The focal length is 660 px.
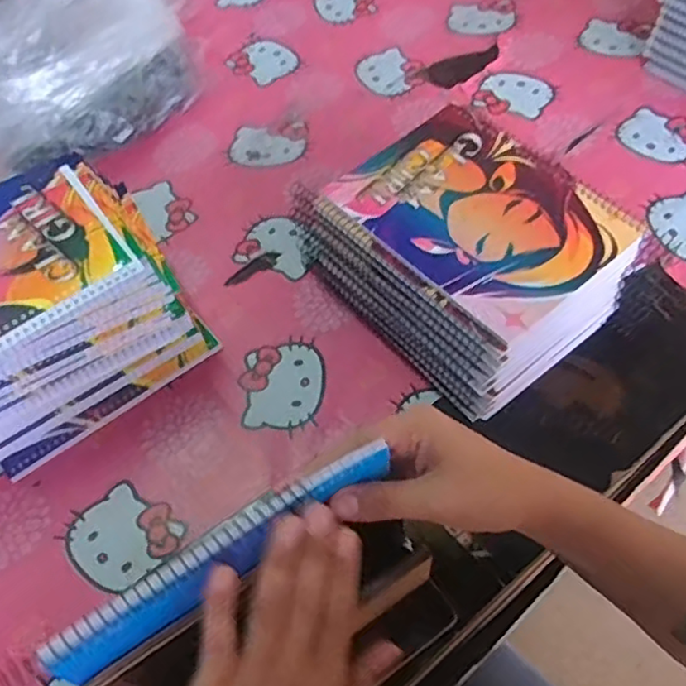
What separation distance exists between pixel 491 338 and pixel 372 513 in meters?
0.152

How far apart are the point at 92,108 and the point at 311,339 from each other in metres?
0.337

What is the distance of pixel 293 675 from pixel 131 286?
30.5cm

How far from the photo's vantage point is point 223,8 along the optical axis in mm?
884

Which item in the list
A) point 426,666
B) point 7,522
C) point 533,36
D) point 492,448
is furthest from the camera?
point 533,36

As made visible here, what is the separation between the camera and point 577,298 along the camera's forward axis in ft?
1.517

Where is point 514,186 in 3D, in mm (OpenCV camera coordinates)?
(131, -118, 512)

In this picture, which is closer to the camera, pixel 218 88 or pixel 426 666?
pixel 426 666

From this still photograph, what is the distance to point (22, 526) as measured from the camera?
0.506 metres

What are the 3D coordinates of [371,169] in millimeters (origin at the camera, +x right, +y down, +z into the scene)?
(23, -136, 535)

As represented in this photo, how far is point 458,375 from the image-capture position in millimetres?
494

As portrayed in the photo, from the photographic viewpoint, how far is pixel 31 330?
18.92 inches

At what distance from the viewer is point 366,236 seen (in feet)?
1.645

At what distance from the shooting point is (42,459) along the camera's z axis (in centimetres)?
53.4

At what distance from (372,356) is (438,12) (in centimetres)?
50.7

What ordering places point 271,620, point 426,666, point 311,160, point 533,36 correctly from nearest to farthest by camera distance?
point 271,620, point 426,666, point 311,160, point 533,36

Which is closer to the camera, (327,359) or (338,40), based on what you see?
(327,359)

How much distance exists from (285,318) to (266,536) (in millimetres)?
293

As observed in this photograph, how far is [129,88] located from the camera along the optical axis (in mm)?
712

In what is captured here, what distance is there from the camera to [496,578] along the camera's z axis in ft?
1.494

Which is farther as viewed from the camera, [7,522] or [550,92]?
[550,92]

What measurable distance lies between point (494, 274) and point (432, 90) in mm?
365

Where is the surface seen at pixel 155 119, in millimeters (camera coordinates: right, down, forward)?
(-199, -236, 736)
